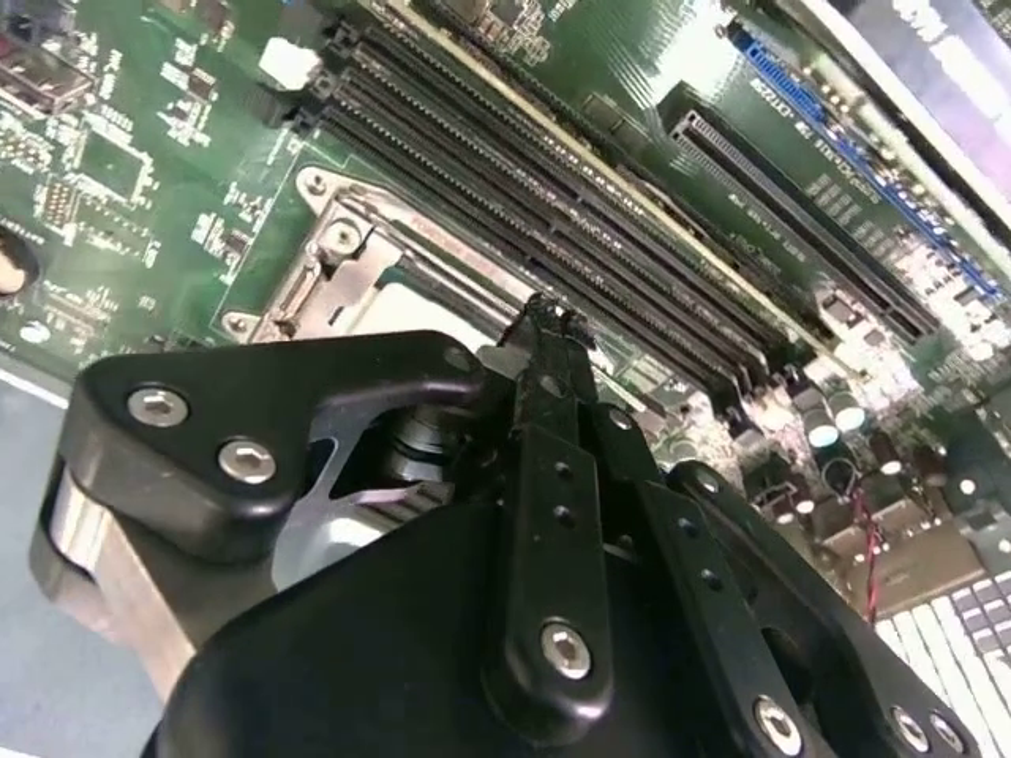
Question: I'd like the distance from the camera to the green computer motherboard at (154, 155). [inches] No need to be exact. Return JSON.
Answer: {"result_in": 6}

